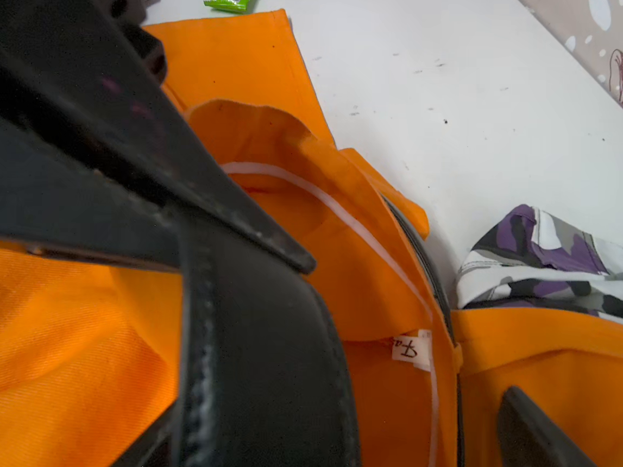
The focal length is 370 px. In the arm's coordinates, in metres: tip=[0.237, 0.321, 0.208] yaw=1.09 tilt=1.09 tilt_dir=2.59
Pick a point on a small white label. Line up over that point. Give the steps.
Small white label: pixel (410, 349)
Going straight down, the gripper lands at: (315, 451)
Offset right in the picture ≈ 0.059 m
Offset up in the picture ≈ 0.054 m
Picture right, in the arm's axes = (cos(yaw), sin(yaw)) = (cos(1.09), sin(1.09)) = (0.462, 0.887)
Picture up, in the arm's axes = (-sin(yaw), cos(yaw)) = (-0.887, 0.462)
Move = offset right · picture right + offset up · picture up = 0.059 · (0.462, 0.887) + 0.054 · (-0.887, 0.462) = (-0.021, 0.077) m
Goal = tip + move = (0.237, 0.321) + (-0.021, 0.077) = (0.216, 0.398) m
Distance to move = √((-0.021)² + 0.077²) = 0.080 m
Lined up before moving (within 0.02 m)? 0.080 ≥ 0.02, so no
